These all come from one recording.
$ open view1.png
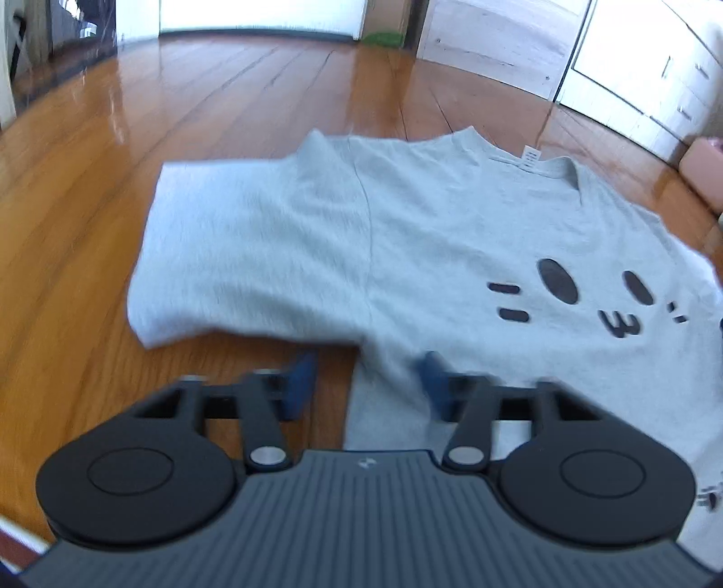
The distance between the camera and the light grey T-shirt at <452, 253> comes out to 22.4 centimeters.
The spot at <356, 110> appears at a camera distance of 36.5 centimeters.
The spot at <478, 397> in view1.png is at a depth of 8.8 centimeters.
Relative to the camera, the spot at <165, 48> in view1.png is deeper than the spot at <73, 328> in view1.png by 43.1 centimeters.
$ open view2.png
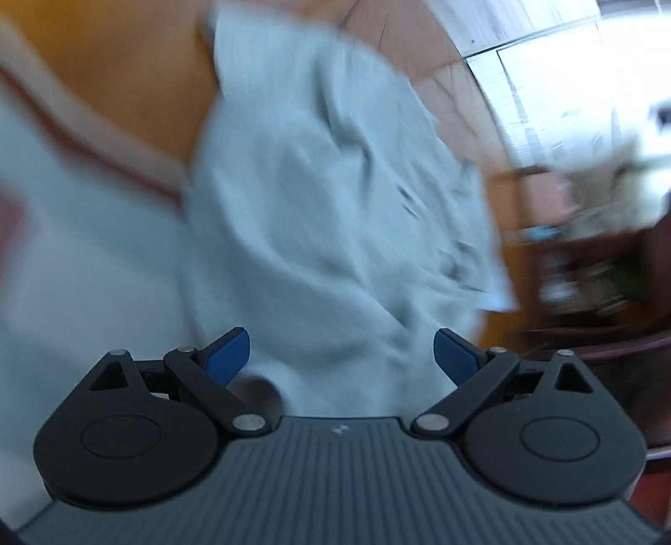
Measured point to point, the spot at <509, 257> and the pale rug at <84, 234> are 98.0 centimeters apart.
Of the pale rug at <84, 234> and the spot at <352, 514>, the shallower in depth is the spot at <352, 514>.
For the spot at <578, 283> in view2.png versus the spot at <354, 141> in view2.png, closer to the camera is the spot at <354, 141> in view2.png.
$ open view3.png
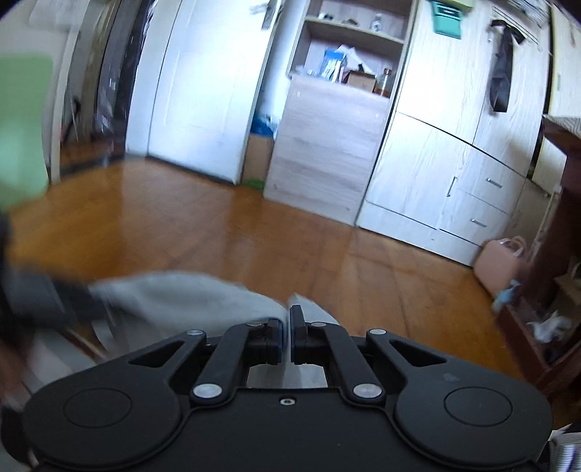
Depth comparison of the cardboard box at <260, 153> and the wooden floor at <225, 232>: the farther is the cardboard box.
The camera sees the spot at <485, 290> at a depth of 103.4 centimeters.
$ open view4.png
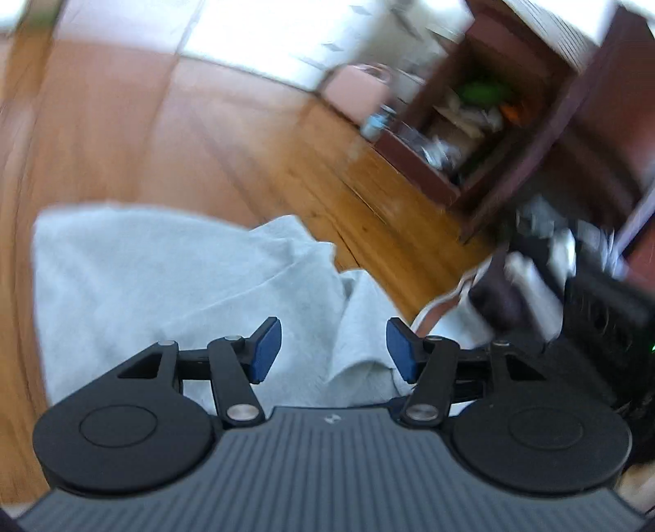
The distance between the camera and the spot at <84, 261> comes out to 18.7 centimeters.
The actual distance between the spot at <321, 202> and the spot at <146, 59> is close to 57.4 centimeters.
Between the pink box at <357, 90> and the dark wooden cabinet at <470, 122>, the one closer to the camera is the dark wooden cabinet.
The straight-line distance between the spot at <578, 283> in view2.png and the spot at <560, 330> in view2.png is 27.4 centimeters.
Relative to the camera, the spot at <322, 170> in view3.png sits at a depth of 126.2 centimeters.
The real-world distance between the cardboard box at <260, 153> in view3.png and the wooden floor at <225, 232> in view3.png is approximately 69.7 centimeters.
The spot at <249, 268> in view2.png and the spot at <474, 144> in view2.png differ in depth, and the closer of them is the spot at <249, 268> in view2.png.
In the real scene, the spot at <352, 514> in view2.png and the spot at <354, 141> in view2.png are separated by 29.6 centimeters, point to point.
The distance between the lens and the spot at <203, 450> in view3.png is 3.9 centimeters.
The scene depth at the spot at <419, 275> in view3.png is 95.8 centimeters.
